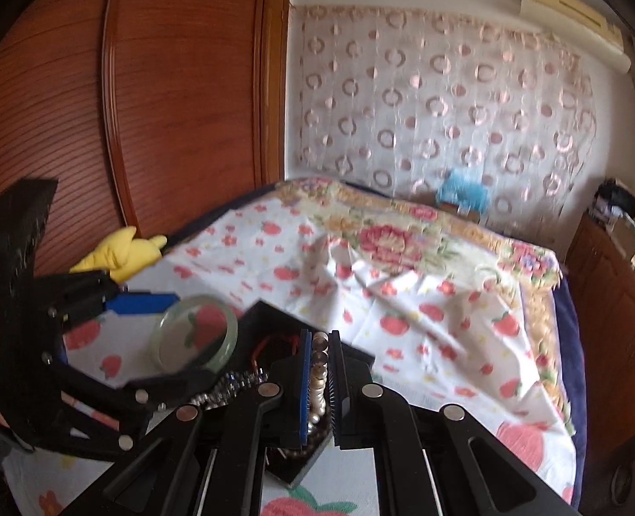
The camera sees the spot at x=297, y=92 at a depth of 186 centimeters.
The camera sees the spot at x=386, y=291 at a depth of 73 centimeters.
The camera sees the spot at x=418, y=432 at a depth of 6 centimeters.
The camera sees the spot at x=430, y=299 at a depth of 72 centimeters.
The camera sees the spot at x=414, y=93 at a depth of 147 centimeters.
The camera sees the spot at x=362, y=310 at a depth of 68 centimeters.
